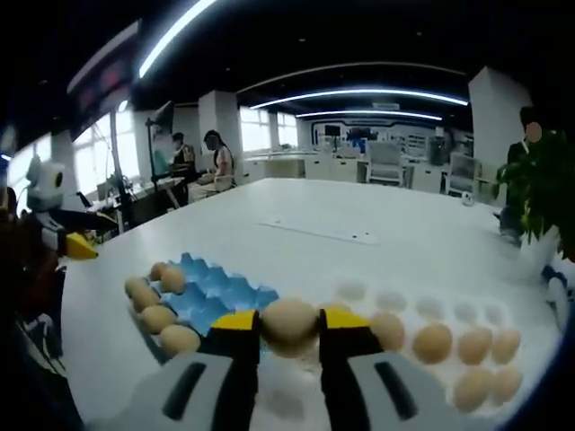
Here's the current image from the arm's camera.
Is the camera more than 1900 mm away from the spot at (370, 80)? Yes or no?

yes

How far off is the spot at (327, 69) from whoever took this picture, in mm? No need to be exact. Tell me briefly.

Somewhere near 2856 mm.

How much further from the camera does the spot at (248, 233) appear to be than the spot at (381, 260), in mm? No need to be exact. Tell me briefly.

by 138 mm

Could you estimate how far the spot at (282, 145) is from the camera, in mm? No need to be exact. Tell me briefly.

Looks like 5898 mm.

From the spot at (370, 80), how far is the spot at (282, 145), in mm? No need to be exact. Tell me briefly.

Looks like 3526 mm.

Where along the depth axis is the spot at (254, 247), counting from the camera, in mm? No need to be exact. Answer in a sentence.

Its depth is about 375 mm.

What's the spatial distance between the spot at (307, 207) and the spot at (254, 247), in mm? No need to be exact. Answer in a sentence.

They're about 261 mm apart.

